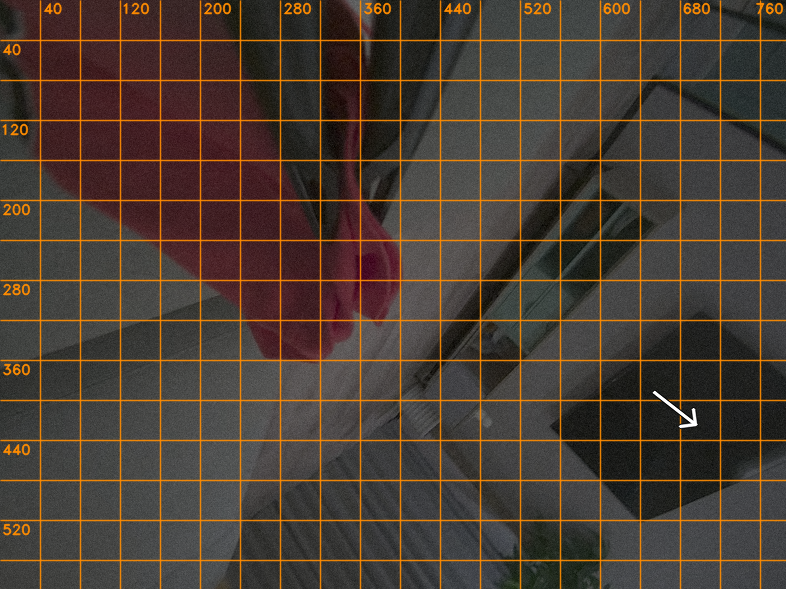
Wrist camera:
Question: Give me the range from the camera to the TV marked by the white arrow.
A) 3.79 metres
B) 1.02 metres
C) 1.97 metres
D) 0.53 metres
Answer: C

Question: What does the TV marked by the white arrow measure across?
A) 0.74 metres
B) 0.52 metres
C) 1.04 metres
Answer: A

